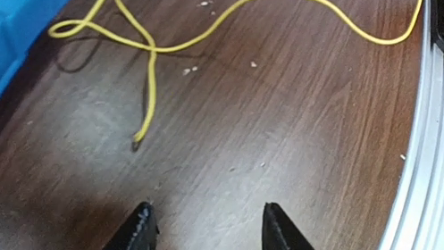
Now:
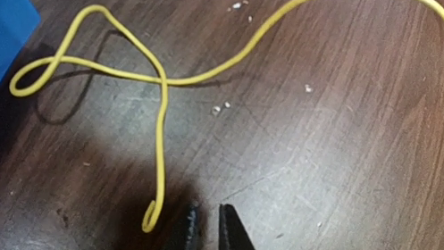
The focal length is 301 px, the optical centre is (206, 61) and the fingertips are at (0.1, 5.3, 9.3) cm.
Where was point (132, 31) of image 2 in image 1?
[131, 12]
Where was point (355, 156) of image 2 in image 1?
[290, 116]
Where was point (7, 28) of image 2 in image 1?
out of view
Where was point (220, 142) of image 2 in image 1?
[189, 92]
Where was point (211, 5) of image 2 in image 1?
[186, 1]
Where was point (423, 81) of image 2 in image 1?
[349, 71]
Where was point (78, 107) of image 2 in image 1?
[87, 62]
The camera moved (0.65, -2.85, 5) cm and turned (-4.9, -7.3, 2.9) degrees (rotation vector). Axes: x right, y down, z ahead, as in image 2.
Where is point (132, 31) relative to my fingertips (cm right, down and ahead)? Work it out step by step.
In image 1: (131, 12)
Lens distortion: small
Corrected for the turn = (131, 12) rotated by (4.9, 7.3, -2.9) degrees = (167, -10)
Parallax in y = -10 - 31 = -41 px
Pixels from centre = -10 - 61 = -71 px
Depth = (focal length × move down - pixels from centre × move ahead) / parallax = (301 × (-2.85) - (-71) × 5) / (-41) = (-857.85 - (-355)) / (-41) = -502.85 / (-41) = 12.3 cm
Right of the camera = (x - centre x) × depth / focal length = (132 - 206) × 12.3 / 301 = -3.0 cm
Down from the camera = (y - centre y) × depth / focal length = (31 - 61) × 12.3 / 301 = -1.2 cm
From the fingertips = (right, down, depth) - fingertips = (-3.0, -1.2, 12.3) - (0.1, 5.3, 9.3) = (-3.1, -6.5, 3.0) cm
Between the fingers? no
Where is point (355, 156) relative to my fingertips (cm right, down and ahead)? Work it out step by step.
In image 1: (290, 116)
Lens distortion: too large to triangulate
Estimated depth ≈ 12.5 cm
Right of the camera ≈ 7.0 cm
Down from the camera ≈ 4.5 cm
From the fingertips = (right, down, depth) - fingertips = (7.0, 4.5, 12.5) - (0.1, 5.3, 9.3) = (6.9, -0.8, 3.2) cm
Between the fingers? no
